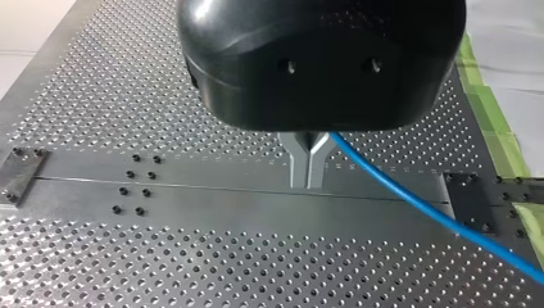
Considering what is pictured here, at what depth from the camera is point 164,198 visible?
20.88 inches

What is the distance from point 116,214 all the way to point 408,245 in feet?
1.244

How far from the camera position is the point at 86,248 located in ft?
1.586

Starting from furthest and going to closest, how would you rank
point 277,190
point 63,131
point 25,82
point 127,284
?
point 25,82 → point 63,131 → point 277,190 → point 127,284

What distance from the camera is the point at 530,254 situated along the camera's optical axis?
49.1 centimetres

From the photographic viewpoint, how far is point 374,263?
1.570 ft

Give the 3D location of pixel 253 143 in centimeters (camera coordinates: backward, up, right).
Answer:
(-60.2, 3.6, -3.6)

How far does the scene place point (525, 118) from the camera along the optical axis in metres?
0.656

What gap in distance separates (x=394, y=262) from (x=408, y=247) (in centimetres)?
3.1

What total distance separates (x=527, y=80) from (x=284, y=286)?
0.612m

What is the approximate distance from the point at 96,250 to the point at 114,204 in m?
0.068

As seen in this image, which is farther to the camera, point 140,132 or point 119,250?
point 140,132

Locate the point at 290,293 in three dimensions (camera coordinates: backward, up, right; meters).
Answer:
(-0.451, -0.147, 0.016)

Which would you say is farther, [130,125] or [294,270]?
[130,125]

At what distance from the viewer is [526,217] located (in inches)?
20.64

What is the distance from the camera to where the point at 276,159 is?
0.581 metres

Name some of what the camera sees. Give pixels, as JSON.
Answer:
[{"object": "blue cable", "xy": [411, 198]}]

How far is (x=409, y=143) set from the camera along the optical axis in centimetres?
61.1
